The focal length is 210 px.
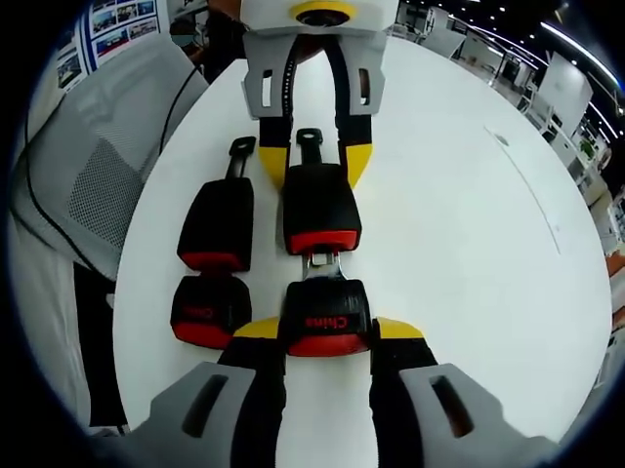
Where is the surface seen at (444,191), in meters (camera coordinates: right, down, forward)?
(0.140, -0.046, 0.195)

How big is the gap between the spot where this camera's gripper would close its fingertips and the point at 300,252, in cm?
5.5

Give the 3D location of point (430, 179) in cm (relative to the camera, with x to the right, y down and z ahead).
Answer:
(12.4, -6.0, 20.1)

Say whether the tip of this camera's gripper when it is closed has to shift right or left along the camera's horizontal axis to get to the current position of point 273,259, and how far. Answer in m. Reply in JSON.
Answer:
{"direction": "left", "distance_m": 0.037}

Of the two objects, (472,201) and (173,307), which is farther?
(472,201)

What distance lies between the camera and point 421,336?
8.2cm

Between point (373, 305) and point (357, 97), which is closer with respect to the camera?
point (357, 97)

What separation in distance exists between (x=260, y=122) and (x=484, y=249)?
23.5 centimetres

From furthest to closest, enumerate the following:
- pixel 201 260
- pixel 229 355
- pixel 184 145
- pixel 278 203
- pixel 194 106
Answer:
pixel 194 106 > pixel 184 145 > pixel 278 203 > pixel 201 260 > pixel 229 355

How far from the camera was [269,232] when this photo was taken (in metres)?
0.163

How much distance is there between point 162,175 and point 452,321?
0.338 m

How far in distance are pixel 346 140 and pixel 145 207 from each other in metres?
0.220

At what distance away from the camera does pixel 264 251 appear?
155 mm

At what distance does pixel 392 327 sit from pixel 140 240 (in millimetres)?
229

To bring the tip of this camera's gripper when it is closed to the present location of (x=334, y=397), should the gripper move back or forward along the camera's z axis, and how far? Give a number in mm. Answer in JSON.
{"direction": "back", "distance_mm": 20}

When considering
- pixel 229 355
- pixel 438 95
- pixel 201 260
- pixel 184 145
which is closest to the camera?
pixel 229 355

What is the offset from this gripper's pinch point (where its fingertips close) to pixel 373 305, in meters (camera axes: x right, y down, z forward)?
(0.035, -0.010, 0.013)

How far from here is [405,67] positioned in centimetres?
40.4

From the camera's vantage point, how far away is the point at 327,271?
5.36 inches

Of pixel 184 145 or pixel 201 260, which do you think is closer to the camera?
pixel 201 260

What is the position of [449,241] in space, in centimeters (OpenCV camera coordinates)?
(12.3, 0.7, 16.7)

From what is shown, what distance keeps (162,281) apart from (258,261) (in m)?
0.090

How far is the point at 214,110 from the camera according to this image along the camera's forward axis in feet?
0.860

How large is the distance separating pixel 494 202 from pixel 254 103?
0.947 feet

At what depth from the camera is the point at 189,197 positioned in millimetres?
179

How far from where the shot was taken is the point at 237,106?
26.3 centimetres

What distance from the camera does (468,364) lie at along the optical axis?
0.363 ft
